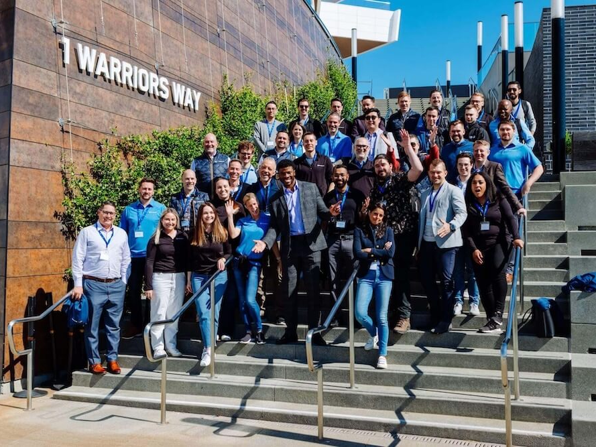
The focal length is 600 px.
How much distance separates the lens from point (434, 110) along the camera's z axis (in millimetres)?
8094

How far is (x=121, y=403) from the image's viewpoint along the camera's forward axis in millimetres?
6363

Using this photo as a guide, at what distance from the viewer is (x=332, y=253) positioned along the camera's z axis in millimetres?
6483

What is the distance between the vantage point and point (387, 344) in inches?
246

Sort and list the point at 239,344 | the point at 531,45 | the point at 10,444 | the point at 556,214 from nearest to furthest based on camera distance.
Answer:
the point at 10,444 → the point at 239,344 → the point at 556,214 → the point at 531,45

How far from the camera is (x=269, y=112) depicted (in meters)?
8.99

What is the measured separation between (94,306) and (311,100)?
11.7 metres

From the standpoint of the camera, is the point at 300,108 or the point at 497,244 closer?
the point at 497,244

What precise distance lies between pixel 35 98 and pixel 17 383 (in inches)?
142

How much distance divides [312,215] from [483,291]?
1939 mm

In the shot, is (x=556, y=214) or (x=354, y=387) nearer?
(x=354, y=387)

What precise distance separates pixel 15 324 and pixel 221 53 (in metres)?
7.91

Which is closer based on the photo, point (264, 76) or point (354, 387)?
point (354, 387)

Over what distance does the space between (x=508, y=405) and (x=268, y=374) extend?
2636 mm

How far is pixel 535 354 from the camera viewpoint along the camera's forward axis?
5.63m

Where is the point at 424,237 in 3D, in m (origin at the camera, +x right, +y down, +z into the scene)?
(1.34, 0.15, 6.27)

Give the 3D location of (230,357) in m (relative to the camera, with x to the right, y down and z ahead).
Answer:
(-0.75, 1.50, 6.68)

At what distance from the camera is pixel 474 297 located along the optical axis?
637 centimetres

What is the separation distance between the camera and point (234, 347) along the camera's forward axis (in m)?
6.76

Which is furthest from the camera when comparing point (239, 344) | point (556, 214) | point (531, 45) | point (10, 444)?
point (531, 45)

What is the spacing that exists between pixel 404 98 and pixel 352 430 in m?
5.24

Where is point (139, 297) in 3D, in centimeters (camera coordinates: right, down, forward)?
(-197, 93, 743)

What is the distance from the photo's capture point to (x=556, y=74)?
10708 millimetres
